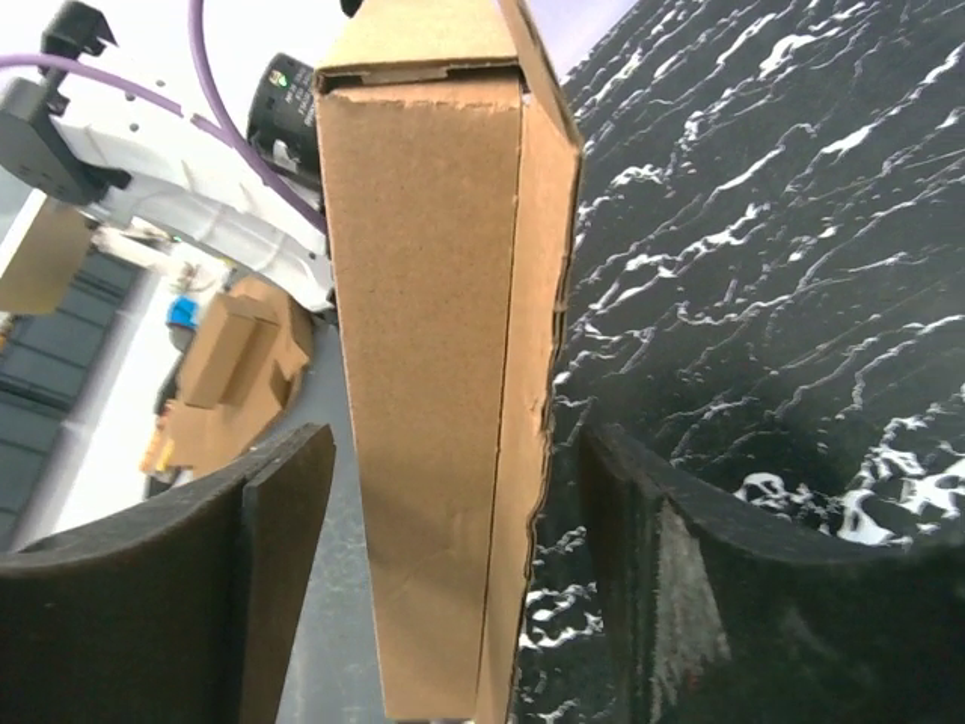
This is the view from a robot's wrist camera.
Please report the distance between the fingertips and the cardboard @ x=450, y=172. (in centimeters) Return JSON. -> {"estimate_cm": 7.9}
